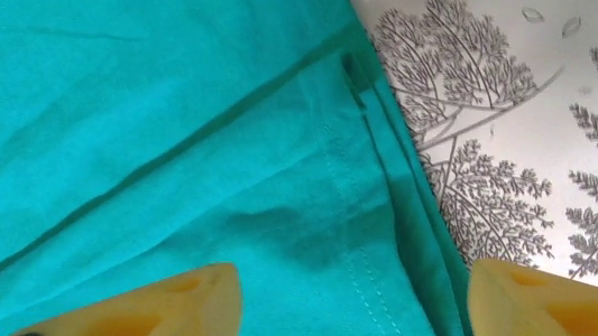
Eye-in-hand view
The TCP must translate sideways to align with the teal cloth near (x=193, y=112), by 6.4 centimeters to the left.
